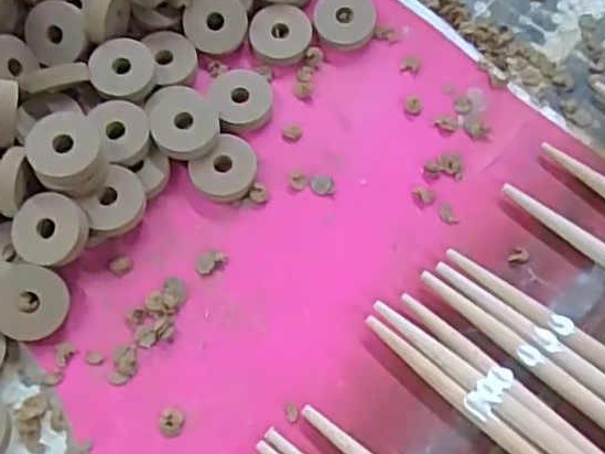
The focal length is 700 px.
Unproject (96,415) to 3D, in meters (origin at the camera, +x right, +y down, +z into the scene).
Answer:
(-0.095, 0.088, 0.325)

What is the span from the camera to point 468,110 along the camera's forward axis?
39.3 cm

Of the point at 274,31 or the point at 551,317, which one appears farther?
the point at 274,31

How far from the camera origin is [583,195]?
0.38m

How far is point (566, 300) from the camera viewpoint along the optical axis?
13.91 inches

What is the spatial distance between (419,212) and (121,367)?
16.9 cm

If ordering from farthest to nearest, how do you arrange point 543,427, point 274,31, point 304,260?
1. point 274,31
2. point 304,260
3. point 543,427

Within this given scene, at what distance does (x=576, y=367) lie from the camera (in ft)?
1.09

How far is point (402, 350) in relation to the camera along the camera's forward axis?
0.33 meters

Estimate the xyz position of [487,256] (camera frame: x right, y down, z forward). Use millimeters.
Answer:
(95, 15, 362)

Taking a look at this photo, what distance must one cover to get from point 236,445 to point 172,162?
14.8 cm

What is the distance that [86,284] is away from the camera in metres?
0.35

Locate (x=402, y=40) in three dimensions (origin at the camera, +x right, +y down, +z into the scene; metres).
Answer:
(0.057, -0.107, 0.403)

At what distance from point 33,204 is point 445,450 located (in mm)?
227

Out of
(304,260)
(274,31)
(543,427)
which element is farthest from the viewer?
(274,31)

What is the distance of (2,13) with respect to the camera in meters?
0.38

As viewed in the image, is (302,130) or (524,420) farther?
(302,130)

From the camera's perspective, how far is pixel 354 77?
0.40 meters

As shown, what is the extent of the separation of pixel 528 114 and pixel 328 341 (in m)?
0.17

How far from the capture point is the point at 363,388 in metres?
0.34

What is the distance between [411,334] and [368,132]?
0.12 meters

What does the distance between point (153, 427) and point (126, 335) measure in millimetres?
45

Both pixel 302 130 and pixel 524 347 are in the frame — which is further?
pixel 302 130
